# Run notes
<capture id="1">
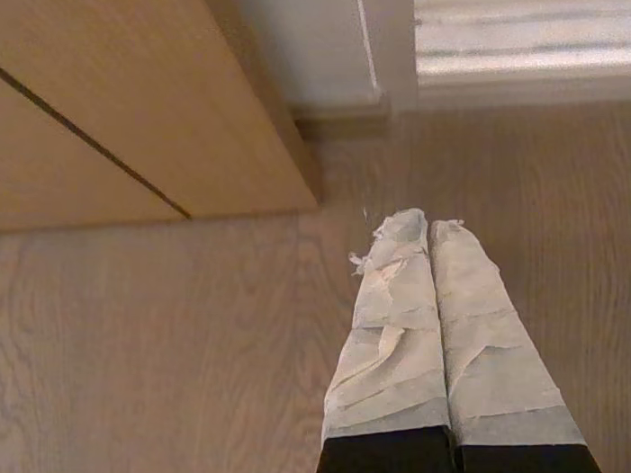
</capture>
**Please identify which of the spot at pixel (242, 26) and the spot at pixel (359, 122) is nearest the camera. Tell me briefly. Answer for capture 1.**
The spot at pixel (242, 26), by the look of it.

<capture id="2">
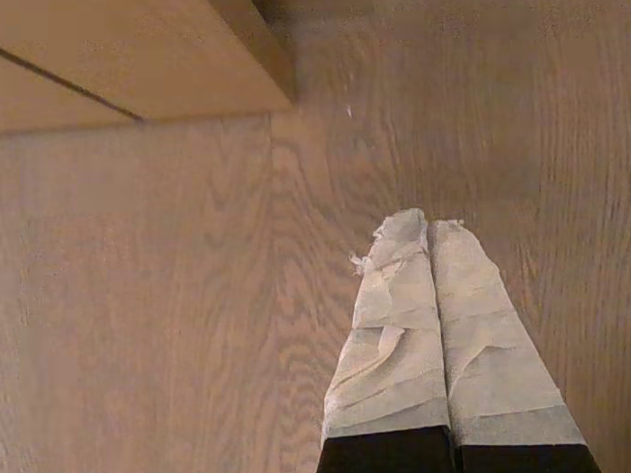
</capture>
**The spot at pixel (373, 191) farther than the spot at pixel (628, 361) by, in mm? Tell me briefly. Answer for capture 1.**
By about 102 mm.

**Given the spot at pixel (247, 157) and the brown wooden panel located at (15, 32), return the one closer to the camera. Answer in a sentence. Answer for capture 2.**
It's the brown wooden panel located at (15, 32).

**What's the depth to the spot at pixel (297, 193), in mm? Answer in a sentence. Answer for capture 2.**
It's roughly 598 mm from the lens.

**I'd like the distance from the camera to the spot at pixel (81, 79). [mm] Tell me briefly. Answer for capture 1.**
396 mm or so.

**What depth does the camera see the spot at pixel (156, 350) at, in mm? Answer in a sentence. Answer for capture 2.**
It's 619 mm away.

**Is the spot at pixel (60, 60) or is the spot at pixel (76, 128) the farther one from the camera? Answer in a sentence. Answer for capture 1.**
The spot at pixel (76, 128) is further.

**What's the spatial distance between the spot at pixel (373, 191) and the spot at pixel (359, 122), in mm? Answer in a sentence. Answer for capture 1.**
My estimate is 84 mm.

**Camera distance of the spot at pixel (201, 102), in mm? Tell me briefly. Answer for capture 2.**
Looks like 537 mm.

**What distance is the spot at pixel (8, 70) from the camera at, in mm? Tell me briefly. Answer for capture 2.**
Roughly 416 mm from the viewpoint.

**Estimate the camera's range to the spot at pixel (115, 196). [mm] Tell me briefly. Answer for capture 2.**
627 mm from the camera.

